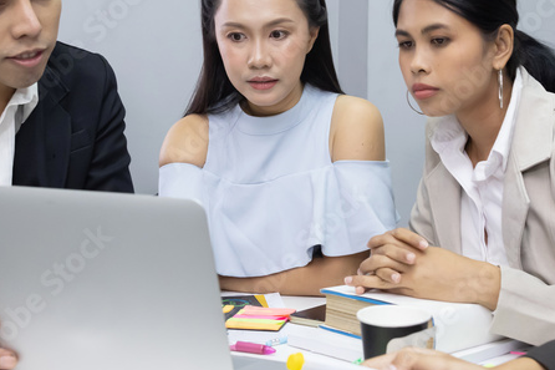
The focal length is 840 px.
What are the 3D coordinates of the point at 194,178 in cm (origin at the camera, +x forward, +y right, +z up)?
(204, -19, 2)

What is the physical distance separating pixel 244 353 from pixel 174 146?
34.9 inches

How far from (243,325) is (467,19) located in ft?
2.87

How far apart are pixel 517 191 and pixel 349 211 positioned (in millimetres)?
408

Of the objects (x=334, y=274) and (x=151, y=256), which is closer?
(x=151, y=256)

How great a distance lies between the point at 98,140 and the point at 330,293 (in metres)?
0.74

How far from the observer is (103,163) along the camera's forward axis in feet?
6.24

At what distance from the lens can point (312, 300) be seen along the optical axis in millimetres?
1712

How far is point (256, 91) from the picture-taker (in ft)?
6.61

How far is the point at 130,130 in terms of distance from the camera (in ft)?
8.94

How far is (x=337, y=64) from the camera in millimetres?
2864

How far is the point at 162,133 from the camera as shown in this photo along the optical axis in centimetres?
276

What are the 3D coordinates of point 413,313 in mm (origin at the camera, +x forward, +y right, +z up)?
(1150, 185, -172)

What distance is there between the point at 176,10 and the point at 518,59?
3.99ft

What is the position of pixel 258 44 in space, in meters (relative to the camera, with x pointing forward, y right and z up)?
(1.98, -0.05, 0.33)

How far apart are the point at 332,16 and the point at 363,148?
991 mm

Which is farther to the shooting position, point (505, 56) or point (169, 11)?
point (169, 11)

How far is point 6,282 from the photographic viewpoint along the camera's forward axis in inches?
41.6

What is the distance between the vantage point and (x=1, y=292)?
1070 millimetres

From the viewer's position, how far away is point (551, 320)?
1.34 metres

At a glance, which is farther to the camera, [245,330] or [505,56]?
[505,56]

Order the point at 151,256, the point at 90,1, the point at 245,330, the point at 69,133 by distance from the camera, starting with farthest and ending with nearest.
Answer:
the point at 90,1, the point at 69,133, the point at 245,330, the point at 151,256

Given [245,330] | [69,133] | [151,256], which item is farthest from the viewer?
[69,133]
